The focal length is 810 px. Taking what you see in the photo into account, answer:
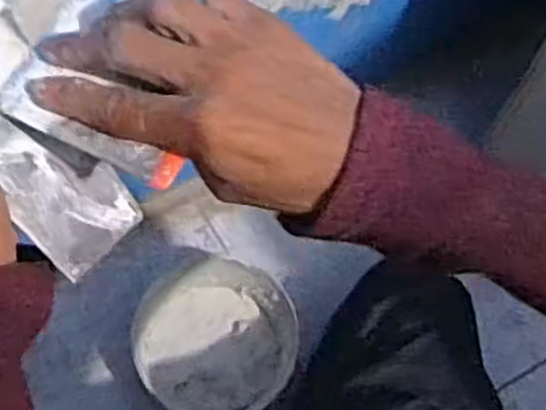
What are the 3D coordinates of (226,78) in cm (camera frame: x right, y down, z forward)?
(-2.0, -5.2, 33.4)

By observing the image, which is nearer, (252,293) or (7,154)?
(7,154)

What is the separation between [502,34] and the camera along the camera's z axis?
3.046 ft

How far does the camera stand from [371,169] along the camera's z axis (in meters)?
0.351

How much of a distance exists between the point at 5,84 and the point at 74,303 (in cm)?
62.9

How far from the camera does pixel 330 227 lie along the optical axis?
14.24 inches

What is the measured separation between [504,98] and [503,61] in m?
0.045

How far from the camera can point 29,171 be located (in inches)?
15.29

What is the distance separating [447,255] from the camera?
14.65 inches

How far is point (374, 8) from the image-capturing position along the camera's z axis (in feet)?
3.032

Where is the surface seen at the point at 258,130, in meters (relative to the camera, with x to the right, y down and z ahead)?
(-0.007, -0.031, 0.339)

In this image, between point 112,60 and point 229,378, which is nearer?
point 112,60

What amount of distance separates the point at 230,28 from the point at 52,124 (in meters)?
0.095

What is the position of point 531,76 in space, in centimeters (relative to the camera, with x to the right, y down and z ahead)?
(26.8, -13.6, 90.9)

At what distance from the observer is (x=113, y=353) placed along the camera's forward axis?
0.963 meters

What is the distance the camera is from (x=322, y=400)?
0.887m

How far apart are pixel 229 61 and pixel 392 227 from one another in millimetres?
100

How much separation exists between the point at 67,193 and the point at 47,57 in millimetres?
69

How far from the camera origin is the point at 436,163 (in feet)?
1.188

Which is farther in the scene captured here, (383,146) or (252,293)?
(252,293)

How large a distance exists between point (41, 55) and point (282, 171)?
137 millimetres
